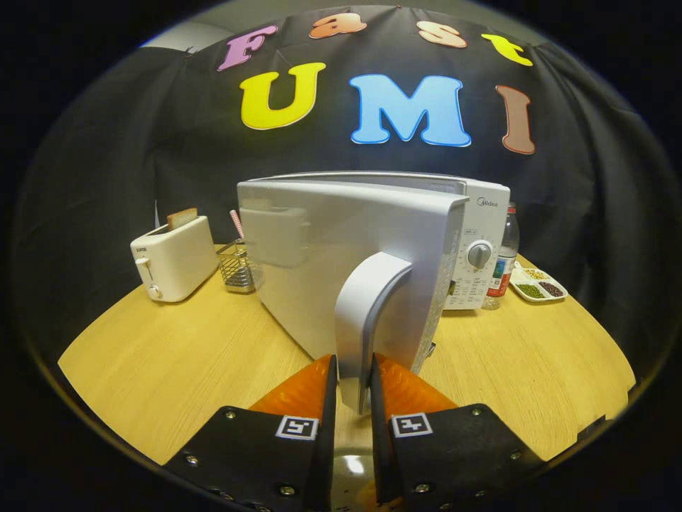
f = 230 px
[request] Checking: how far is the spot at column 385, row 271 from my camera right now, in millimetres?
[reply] 107 mm
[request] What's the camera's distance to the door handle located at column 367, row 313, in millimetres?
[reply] 100 mm
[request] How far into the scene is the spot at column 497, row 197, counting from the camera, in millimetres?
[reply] 256 mm
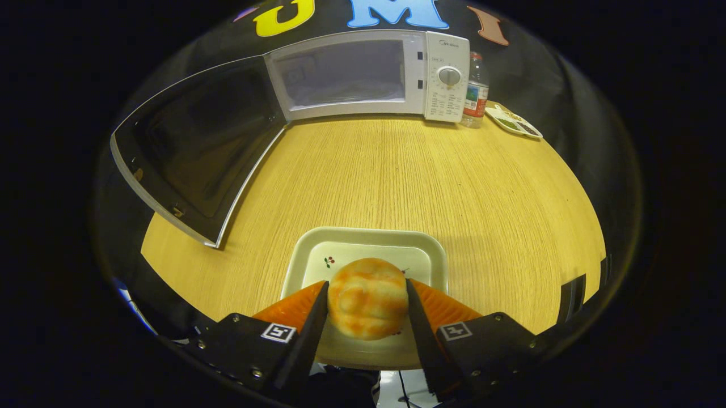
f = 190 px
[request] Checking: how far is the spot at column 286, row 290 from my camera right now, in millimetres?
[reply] 145 mm
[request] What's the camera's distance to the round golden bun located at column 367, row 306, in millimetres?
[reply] 103 mm
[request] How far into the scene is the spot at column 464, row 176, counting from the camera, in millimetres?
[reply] 234 mm
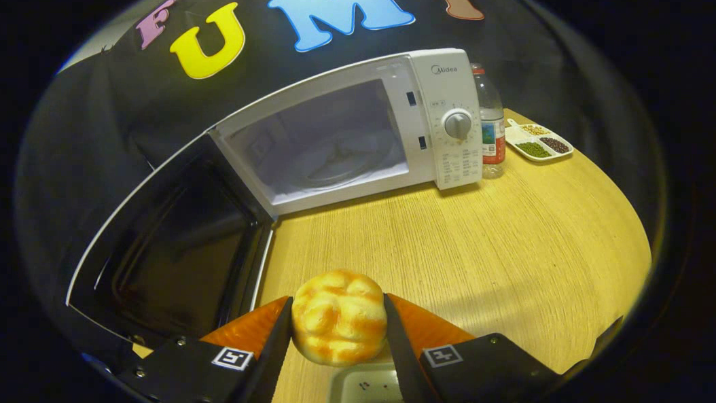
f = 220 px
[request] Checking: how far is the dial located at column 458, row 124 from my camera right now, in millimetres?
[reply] 252 mm
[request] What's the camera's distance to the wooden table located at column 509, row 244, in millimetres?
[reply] 232 mm
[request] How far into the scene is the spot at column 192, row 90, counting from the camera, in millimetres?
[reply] 516 mm
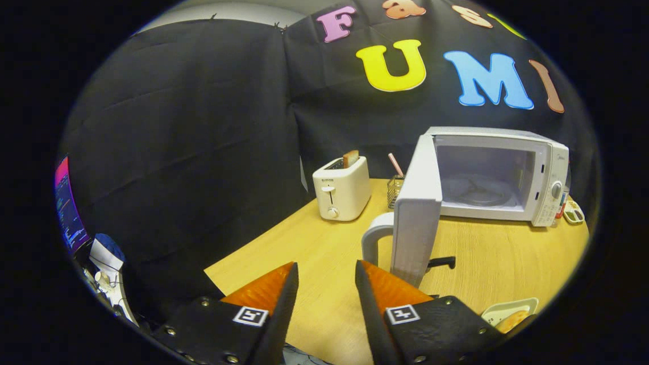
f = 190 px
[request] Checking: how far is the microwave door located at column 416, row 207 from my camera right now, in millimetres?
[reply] 104 mm
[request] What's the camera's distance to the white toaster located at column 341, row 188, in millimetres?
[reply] 488 mm
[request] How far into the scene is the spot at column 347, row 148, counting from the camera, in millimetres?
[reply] 913 mm
